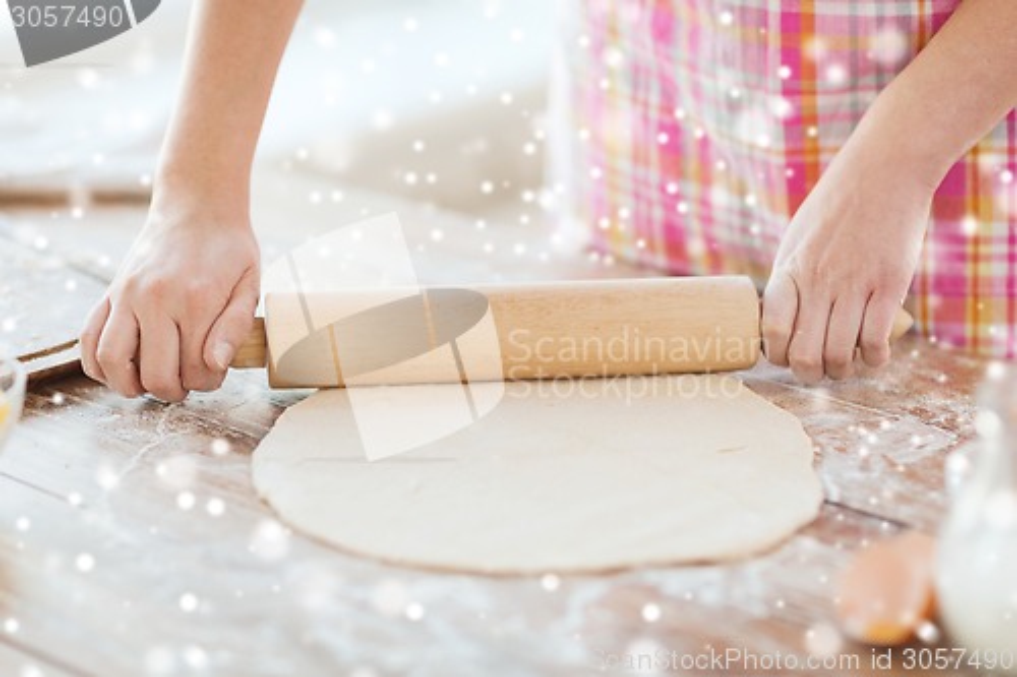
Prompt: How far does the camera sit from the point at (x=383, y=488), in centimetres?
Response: 97.0 centimetres

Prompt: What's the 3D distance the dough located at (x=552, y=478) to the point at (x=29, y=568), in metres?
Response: 0.238 metres

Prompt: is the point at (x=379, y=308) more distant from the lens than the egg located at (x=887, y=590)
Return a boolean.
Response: true

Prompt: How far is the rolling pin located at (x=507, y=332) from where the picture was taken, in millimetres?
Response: 1076 millimetres

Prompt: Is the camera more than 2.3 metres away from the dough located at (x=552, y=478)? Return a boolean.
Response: false

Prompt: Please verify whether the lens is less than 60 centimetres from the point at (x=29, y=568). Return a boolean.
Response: false

